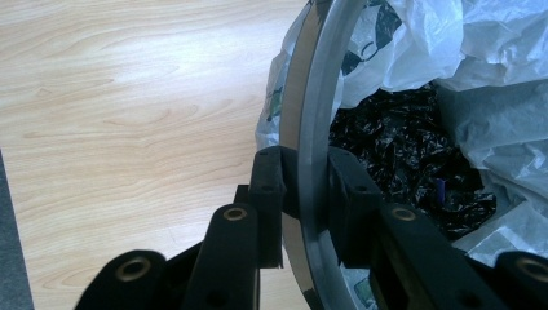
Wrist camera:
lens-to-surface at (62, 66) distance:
409 mm
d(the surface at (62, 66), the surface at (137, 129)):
144 mm
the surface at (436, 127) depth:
274 mm
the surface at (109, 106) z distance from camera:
412 mm
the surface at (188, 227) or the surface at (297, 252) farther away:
the surface at (188, 227)
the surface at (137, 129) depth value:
413 mm
